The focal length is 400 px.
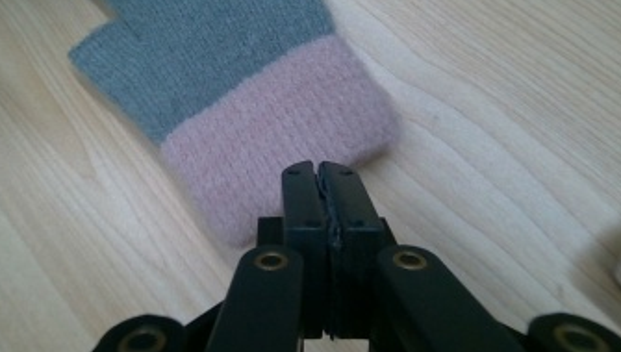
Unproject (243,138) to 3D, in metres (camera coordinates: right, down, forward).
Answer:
(-0.026, -0.015, 0.153)

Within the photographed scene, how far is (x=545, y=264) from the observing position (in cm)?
15.1

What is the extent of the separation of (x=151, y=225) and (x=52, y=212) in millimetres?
44

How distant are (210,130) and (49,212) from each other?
0.08 metres

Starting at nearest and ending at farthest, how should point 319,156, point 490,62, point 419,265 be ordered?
point 419,265 < point 319,156 < point 490,62

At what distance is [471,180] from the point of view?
0.517ft

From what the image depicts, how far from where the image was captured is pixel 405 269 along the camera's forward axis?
0.225 feet

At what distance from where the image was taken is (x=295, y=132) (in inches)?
5.85

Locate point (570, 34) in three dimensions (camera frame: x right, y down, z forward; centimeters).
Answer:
(10.4, -5.7, 16.7)

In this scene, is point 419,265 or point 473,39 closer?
point 419,265

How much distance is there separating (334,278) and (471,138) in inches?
4.19

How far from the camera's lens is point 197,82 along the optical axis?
16.3cm

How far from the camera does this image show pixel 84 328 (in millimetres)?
152

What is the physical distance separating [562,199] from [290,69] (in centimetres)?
11.3

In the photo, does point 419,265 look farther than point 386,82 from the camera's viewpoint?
No

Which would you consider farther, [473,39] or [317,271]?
[473,39]

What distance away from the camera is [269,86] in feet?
0.52

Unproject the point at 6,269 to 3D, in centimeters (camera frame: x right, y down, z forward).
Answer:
(-12.5, 3.9, 15.8)

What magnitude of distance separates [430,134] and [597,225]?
67 mm

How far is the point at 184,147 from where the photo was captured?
15.5 centimetres

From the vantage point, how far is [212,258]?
155mm

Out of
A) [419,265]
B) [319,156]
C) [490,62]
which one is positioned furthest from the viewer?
[490,62]

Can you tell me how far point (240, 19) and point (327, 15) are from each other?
3.7 cm
